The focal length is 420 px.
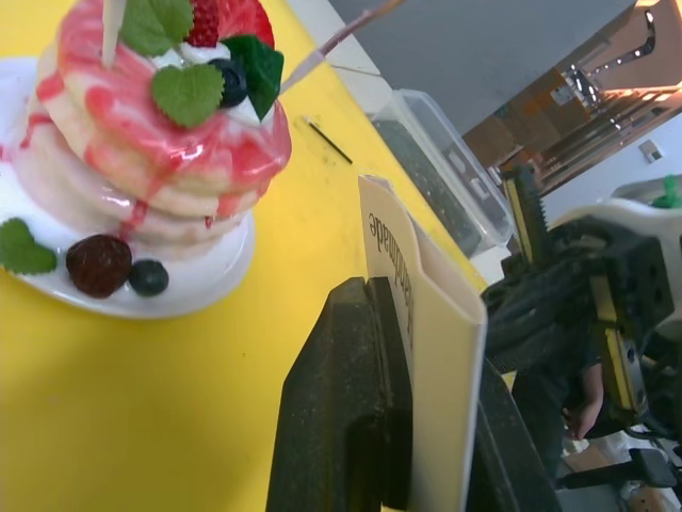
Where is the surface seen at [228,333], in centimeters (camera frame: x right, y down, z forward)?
(-5.0, 3.3, 18.5)

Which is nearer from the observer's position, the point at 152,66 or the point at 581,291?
the point at 152,66

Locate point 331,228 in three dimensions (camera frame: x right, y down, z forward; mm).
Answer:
(-7, -19, 287)

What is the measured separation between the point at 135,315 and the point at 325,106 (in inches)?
11.76

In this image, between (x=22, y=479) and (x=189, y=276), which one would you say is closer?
(x=22, y=479)

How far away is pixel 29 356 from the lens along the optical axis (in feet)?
0.418

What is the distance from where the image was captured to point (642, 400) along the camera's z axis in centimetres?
17.0

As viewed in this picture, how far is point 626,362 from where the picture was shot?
0.166 m

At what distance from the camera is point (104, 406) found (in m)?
0.135

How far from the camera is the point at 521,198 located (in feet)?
0.609

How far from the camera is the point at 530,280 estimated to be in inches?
6.34

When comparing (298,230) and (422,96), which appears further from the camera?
(422,96)

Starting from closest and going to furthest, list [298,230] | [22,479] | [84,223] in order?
[22,479] → [84,223] → [298,230]

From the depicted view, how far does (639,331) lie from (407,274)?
0.142m

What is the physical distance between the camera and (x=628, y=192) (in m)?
0.210

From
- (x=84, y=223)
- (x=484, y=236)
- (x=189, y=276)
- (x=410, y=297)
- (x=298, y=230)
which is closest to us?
(x=410, y=297)

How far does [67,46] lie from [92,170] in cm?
3.4

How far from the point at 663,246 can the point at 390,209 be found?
0.143 metres

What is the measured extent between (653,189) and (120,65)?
0.228 m

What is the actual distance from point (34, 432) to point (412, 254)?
0.123 metres

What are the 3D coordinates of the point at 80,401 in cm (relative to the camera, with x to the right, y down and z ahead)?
(-8.2, 4.5, 13.1)

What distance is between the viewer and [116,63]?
0.117m

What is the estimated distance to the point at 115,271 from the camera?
14.1 cm
